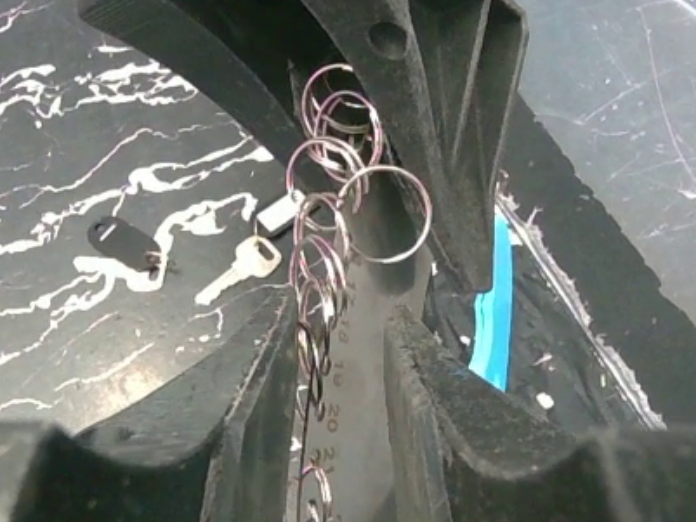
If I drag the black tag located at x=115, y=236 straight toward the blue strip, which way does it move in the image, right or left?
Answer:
right
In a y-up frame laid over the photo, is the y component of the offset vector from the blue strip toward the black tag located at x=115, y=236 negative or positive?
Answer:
positive
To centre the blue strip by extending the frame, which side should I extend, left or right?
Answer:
right
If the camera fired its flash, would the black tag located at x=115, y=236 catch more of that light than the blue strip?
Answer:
no
